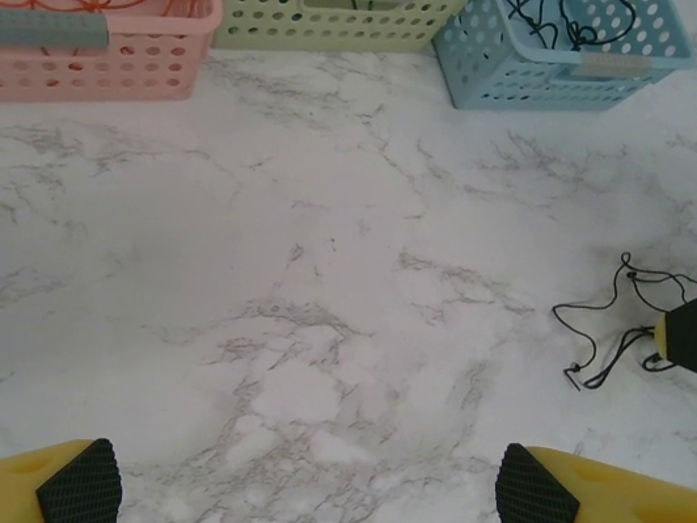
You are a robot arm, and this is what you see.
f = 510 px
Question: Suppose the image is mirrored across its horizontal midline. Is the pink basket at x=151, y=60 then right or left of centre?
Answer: left

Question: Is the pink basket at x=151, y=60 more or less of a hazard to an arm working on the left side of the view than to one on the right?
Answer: more

